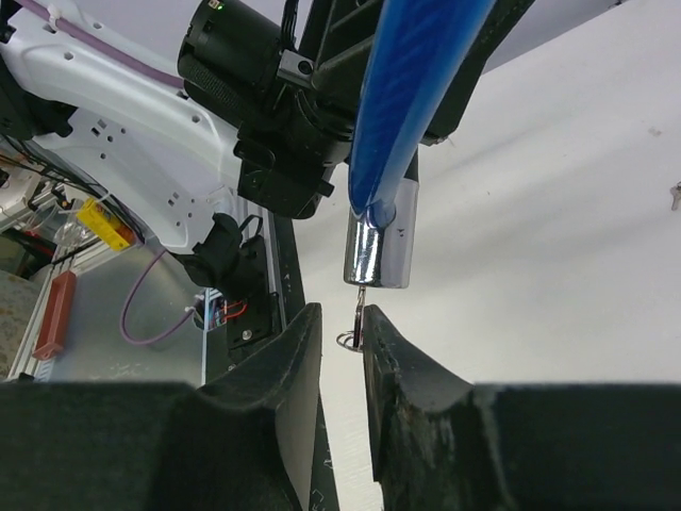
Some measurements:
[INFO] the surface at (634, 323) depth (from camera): 16 in
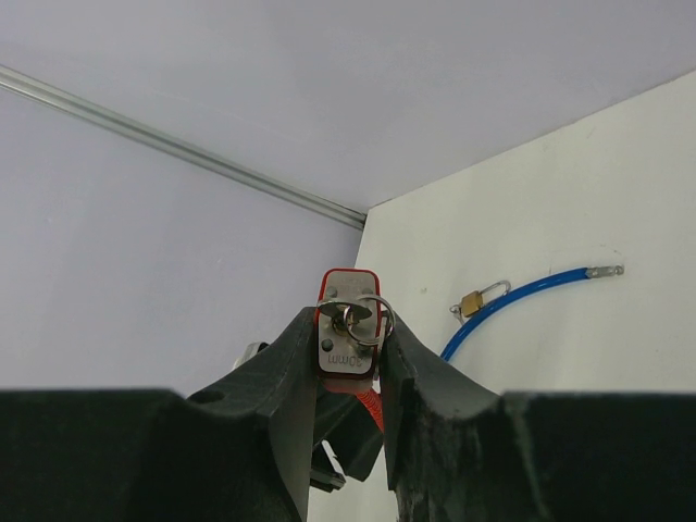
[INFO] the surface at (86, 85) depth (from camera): 28 in
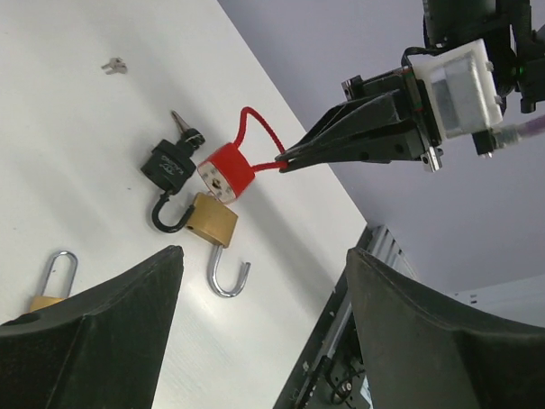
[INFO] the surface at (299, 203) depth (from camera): 25 in
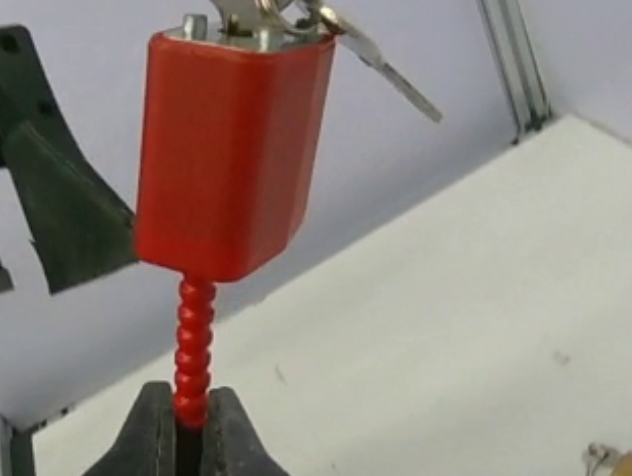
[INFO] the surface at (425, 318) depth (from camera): 30 in
